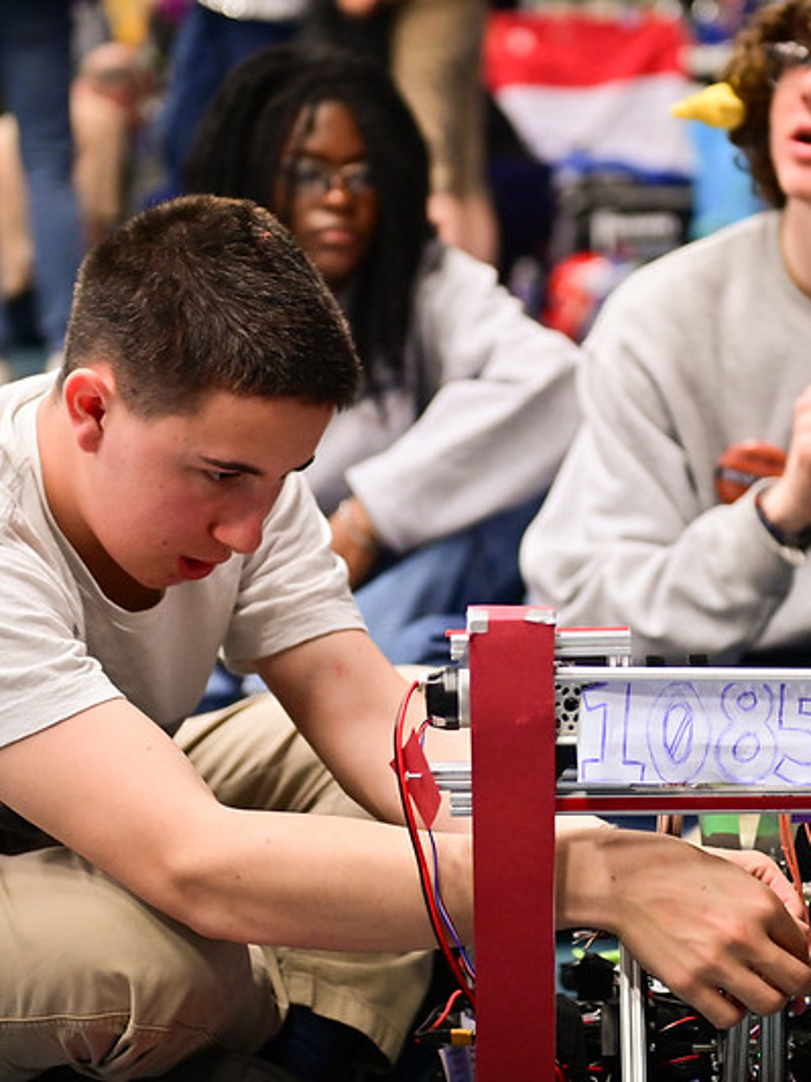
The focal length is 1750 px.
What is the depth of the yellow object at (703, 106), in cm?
240.4
